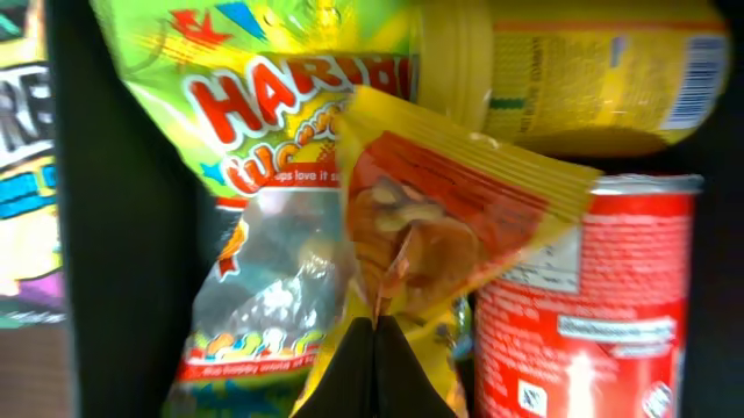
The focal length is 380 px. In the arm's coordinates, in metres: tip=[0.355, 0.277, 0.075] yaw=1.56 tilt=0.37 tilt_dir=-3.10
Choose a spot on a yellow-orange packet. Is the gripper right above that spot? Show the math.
Yellow-orange packet: at (452, 209)
Where the gripper would land: (371, 296)
Offset right in the image ≈ 0.022 m
Offset up in the image ≈ 0.034 m
Image right, in the arm's axes = (cos(yaw), sin(yaw)) = (cos(1.56), sin(1.56)) = (0.011, 1.000)
Image up, in the arm's axes = (-sin(yaw), cos(yaw)) = (-1.000, 0.011)
Move = offset right · image right + offset up · image up = 0.022 · (0.011, 1.000) + 0.034 · (-1.000, 0.011) = (-0.034, 0.022) m
Target = tip + move = (0.355, 0.277) + (-0.034, 0.022) = (0.321, 0.299) m
Distance to move = √((-0.034)² + 0.022²) = 0.040 m
Lined up (within 0.02 m)? 0.040 ≥ 0.02, so no
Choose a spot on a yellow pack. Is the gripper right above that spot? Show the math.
Yellow pack: at (582, 70)
Where the gripper would land: (371, 296)
Offset right in the image ≈ 0.062 m
Offset up in the image ≈ 0.075 m
Image right, in the arm's axes = (cos(yaw), sin(yaw)) = (cos(1.56), sin(1.56)) = (0.011, 1.000)
Image up, in the arm's axes = (-sin(yaw), cos(yaw)) = (-1.000, 0.011)
Move = offset right · image right + offset up · image up = 0.062 · (0.011, 1.000) + 0.075 · (-1.000, 0.011) = (-0.074, 0.063) m
Target = tip + move = (0.355, 0.277) + (-0.074, 0.063) = (0.281, 0.340) m
Distance to move = √((-0.074)² + 0.063²) = 0.097 m
Lined up (within 0.02 m)? 0.097 ≥ 0.02, so no
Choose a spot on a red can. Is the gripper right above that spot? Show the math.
Red can: at (582, 314)
Where the gripper would land: (371, 296)
Offset right in the image ≈ 0.062 m
Offset up in the image ≈ 0.003 m
Image right, in the arm's axes = (cos(yaw), sin(yaw)) = (cos(1.56), sin(1.56)) = (0.011, 1.000)
Image up, in the arm's axes = (-sin(yaw), cos(yaw)) = (-1.000, 0.011)
Move = offset right · image right + offset up · image up = 0.062 · (0.011, 1.000) + 0.003 · (-1.000, 0.011) = (-0.002, 0.062) m
Target = tip + move = (0.355, 0.277) + (-0.002, 0.062) = (0.353, 0.339) m
Distance to move = √((-0.002)² + 0.062²) = 0.062 m
Lined up (within 0.02 m)? 0.062 ≥ 0.02, so no
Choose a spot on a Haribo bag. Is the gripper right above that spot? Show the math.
Haribo bag: at (262, 163)
Where the gripper would land: (371, 296)
Offset right in the image ≈ -0.040 m
Offset up in the image ≈ 0.049 m
Image right, in the arm's axes = (cos(yaw), sin(yaw)) = (cos(1.56), sin(1.56)) = (0.011, 1.000)
Image up, in the arm's axes = (-sin(yaw), cos(yaw)) = (-1.000, 0.011)
Move = offset right · image right + offset up · image up = -0.040 · (0.011, 1.000) + 0.049 · (-1.000, 0.011) = (-0.049, -0.039) m
Target = tip + move = (0.355, 0.277) + (-0.049, -0.039) = (0.306, 0.238) m
Distance to move = √((-0.049)² + (-0.039)²) = 0.063 m
Lined up (within 0.02 m)? 0.063 ≥ 0.02, so no
